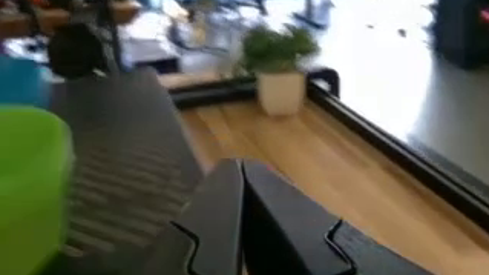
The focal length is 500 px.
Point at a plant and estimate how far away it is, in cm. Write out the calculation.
Position in the image: (275, 49)
Edges: (242, 49), (318, 49)
Size in pixels = 318 - 242 = 76 px
Actual size ~ 11.0 cm
Distance from the camera = focal length * actual size / size in pixels = 500 * 11.0 / 76 = 72.4 cm
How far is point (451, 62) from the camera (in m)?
3.554
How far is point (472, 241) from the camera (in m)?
0.464
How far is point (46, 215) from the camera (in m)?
0.222
